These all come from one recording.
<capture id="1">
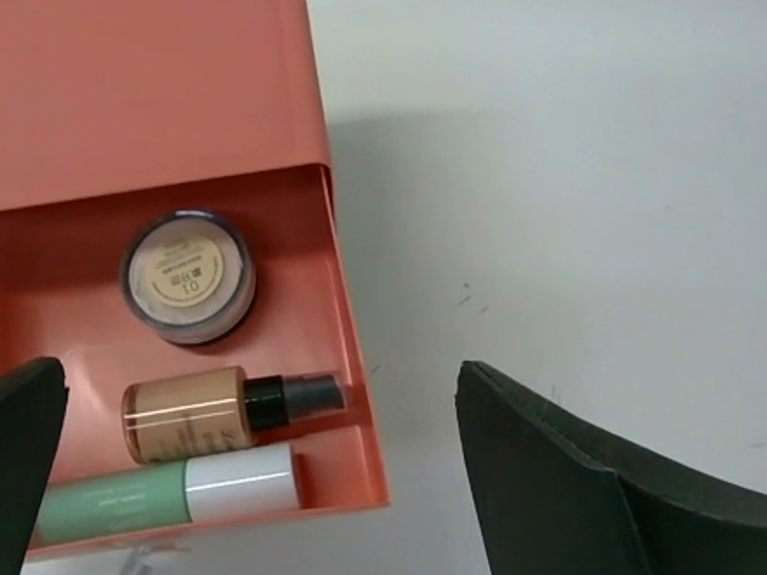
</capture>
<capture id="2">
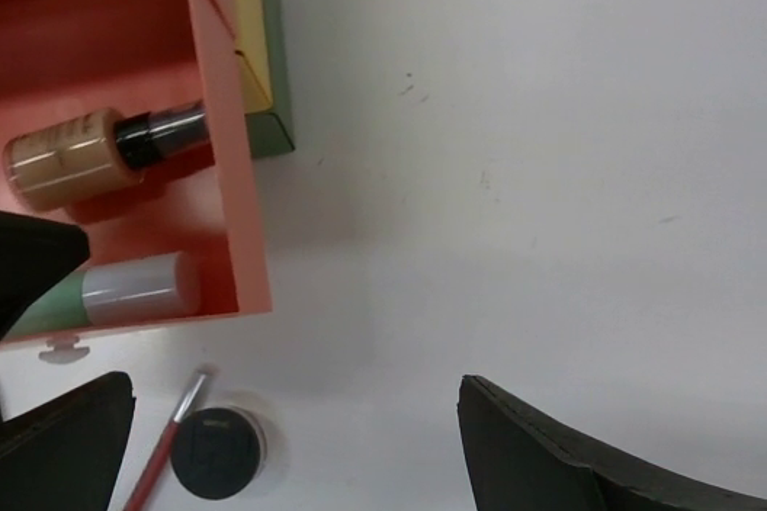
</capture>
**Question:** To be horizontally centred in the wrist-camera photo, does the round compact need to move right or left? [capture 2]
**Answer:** Right.

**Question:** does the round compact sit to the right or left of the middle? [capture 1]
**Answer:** Left.

